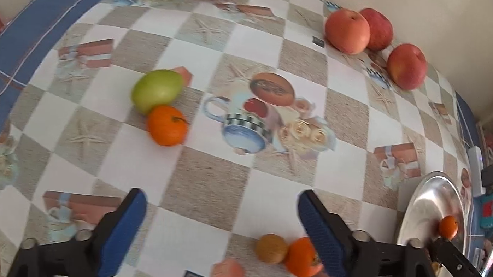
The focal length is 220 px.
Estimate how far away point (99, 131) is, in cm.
19.3
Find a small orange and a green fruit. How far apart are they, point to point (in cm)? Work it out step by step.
Small orange: at (166, 123), depth ≈ 17.2 cm
Green fruit: at (160, 86), depth ≈ 18.1 cm
Gap in the image plane ≈ 3.3 cm
Depth gap = 18.1 - 17.2 = 0.9 cm
Distance = √(gap in the image plane² + depth gap²) = √(3.3² + 0.9²) = 3.4 cm
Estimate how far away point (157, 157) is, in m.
0.19
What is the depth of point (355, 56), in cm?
27.8
